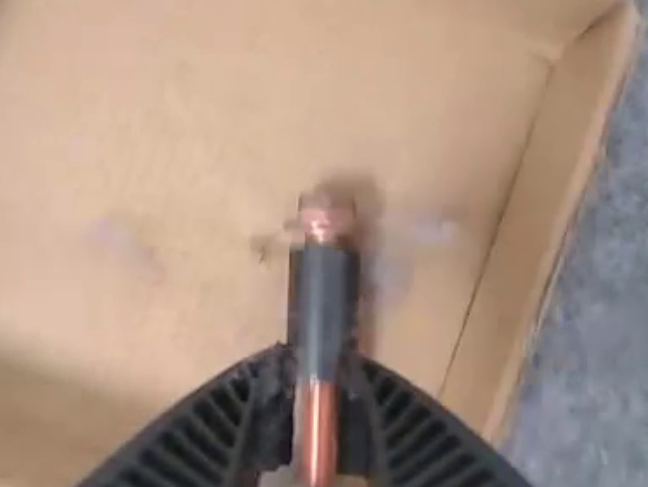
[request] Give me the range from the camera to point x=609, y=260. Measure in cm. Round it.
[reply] 21
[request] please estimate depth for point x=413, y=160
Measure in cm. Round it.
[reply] 21
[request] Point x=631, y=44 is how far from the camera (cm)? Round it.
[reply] 18
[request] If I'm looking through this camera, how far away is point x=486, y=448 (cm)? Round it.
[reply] 10
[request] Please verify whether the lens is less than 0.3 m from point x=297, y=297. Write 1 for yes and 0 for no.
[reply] 1
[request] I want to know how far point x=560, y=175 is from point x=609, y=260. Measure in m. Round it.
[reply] 0.04
